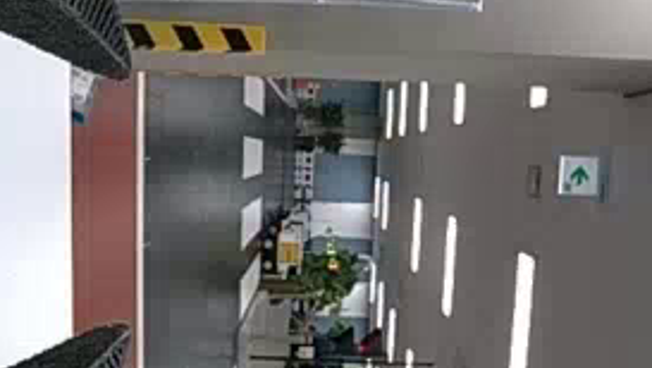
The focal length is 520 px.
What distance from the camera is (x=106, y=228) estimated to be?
102.01 inches

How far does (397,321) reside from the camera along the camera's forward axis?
34.717ft

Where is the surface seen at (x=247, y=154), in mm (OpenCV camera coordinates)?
(-1052, -395, 6973)

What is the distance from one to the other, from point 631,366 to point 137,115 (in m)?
3.023

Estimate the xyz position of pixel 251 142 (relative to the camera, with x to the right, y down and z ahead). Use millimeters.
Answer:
(-1054, -593, 7445)

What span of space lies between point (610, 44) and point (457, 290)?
463.6cm

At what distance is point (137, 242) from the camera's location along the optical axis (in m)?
3.012

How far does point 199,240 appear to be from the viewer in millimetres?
4540

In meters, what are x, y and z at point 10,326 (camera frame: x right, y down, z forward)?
(-0.262, 0.118, 0.426)

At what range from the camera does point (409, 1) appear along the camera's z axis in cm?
193.6

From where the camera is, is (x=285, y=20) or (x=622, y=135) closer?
(x=285, y=20)

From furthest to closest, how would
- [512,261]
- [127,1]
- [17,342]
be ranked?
1. [512,261]
2. [127,1]
3. [17,342]

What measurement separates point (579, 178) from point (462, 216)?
10.493 ft

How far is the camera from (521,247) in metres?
4.243

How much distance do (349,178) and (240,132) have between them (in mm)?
7028

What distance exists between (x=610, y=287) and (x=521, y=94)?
2023 millimetres

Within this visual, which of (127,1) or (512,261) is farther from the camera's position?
(512,261)

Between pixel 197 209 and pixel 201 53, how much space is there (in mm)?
2391

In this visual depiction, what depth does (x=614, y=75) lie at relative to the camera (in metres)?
2.310

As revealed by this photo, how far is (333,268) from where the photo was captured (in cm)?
953.2

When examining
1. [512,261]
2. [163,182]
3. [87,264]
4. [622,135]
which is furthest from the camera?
[512,261]

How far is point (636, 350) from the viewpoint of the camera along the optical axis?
2.620 meters

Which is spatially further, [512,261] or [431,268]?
[431,268]
